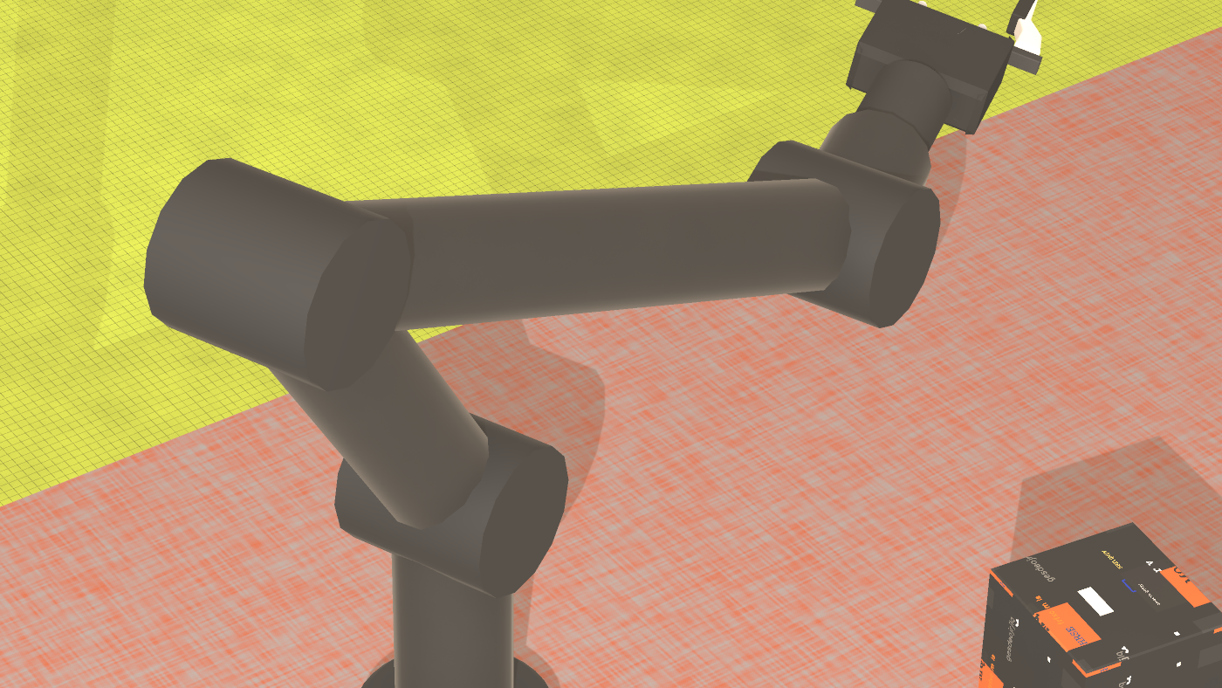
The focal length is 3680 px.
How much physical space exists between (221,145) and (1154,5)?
3.383 ft

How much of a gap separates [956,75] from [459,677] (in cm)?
43.8

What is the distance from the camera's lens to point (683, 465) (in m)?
1.937

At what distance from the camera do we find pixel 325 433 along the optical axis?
154.6 cm

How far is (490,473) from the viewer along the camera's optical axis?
5.297 ft

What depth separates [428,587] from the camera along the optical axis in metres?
1.656

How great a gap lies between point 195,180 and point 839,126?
486 millimetres

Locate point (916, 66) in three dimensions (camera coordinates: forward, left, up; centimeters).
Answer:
(188.8, -15.7, 14.2)

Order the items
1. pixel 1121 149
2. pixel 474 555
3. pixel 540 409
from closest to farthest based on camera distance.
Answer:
pixel 474 555 < pixel 540 409 < pixel 1121 149

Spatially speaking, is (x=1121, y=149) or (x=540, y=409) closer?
(x=540, y=409)

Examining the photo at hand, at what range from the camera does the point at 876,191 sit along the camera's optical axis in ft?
5.832

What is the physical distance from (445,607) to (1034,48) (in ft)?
1.620

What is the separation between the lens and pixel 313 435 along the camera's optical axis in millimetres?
1953

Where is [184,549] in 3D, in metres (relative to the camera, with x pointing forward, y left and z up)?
(1.875, 0.217, -0.105)

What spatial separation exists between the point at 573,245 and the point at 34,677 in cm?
39.7

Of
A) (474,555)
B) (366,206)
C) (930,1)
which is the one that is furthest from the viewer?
(930,1)

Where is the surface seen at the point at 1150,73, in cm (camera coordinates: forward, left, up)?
(226.0, -33.2, 16.6)

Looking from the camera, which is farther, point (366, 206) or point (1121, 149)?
point (1121, 149)

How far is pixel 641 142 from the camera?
3757 mm

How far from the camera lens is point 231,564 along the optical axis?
1866 millimetres

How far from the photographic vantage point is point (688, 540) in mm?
1887

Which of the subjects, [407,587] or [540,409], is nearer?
[407,587]

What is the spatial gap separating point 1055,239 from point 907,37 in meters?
0.243
